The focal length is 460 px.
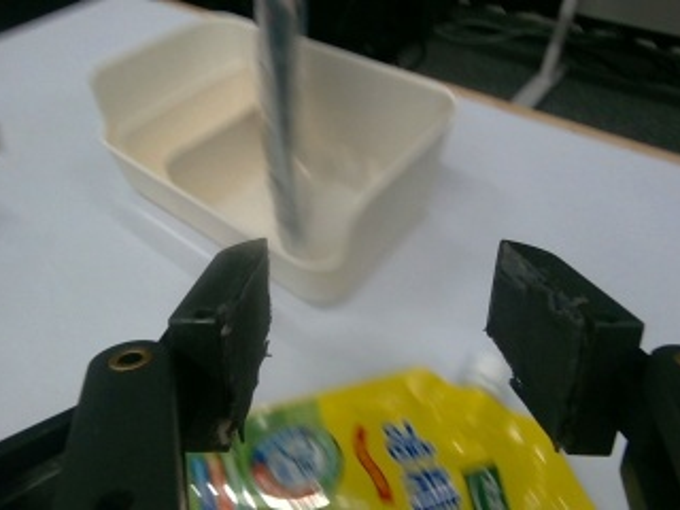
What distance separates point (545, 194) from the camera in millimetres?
360

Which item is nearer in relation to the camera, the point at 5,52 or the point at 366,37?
the point at 5,52

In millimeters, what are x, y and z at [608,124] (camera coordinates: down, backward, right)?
(-423, -1495, 871)

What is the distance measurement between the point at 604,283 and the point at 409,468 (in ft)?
0.608

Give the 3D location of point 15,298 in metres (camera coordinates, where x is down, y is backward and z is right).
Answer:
(0.029, -0.304, -0.216)

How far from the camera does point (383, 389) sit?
24.4 centimetres

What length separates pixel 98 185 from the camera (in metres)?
0.378

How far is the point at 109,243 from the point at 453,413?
0.263 meters

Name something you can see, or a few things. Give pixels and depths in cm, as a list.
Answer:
- pouch (396, 445): 22.2 cm

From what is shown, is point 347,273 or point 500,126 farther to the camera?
point 500,126

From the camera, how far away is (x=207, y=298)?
0.245 ft

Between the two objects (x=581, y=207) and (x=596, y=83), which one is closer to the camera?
(x=581, y=207)

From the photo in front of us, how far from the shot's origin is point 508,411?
9.21 inches

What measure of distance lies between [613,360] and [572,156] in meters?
0.373

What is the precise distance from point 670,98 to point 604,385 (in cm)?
195.0

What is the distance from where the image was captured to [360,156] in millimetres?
368

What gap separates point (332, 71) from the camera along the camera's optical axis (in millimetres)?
336

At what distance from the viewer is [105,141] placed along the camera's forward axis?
0.334 m
